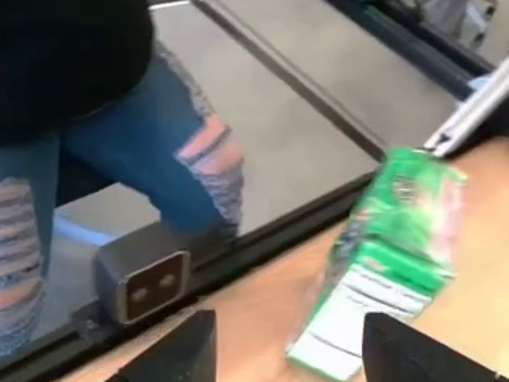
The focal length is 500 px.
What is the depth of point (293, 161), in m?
1.657
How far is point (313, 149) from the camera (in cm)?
171.9
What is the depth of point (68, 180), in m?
0.784
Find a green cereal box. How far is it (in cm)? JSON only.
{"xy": [390, 261], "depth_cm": 21.3}
